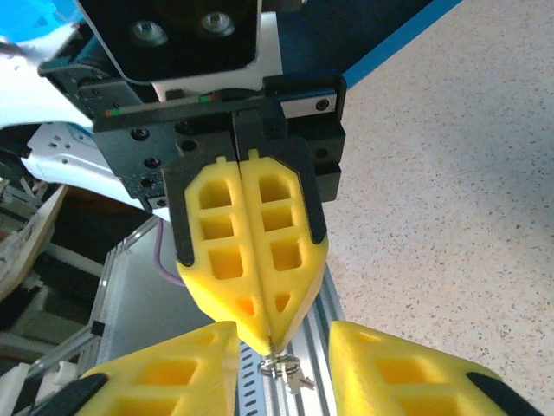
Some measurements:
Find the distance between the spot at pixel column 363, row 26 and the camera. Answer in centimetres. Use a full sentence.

The distance between the lens and the spot at pixel column 363, row 26 is 61.0 cm.

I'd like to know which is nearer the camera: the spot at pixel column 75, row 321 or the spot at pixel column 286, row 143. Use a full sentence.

Of the spot at pixel column 75, row 321 and the spot at pixel column 286, row 143, the one in front from the camera's view is the spot at pixel column 286, row 143.

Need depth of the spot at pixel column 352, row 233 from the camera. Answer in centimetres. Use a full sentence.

Measured from the camera, the spot at pixel column 352, row 233 is 43.1 cm away.

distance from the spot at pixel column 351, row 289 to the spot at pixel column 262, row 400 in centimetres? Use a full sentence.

The straight-line distance between the spot at pixel column 351, row 289 and the spot at pixel column 262, row 400 is 16.4 cm.

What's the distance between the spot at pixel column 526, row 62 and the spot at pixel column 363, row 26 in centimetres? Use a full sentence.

The straight-line distance between the spot at pixel column 526, row 62 and the spot at pixel column 363, row 26 is 30.3 cm.

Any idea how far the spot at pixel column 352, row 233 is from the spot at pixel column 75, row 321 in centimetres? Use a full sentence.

A string stretched from the spot at pixel column 352, row 233 to the spot at pixel column 75, row 321 would measure 257.4 cm.

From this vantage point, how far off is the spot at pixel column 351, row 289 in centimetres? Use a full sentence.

The distance from the camera to the spot at pixel column 351, row 289 comes out to 38.9 cm.

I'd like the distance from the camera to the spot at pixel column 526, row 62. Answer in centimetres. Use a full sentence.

The estimated depth of the spot at pixel column 526, row 62 from the camera is 39.4 cm.

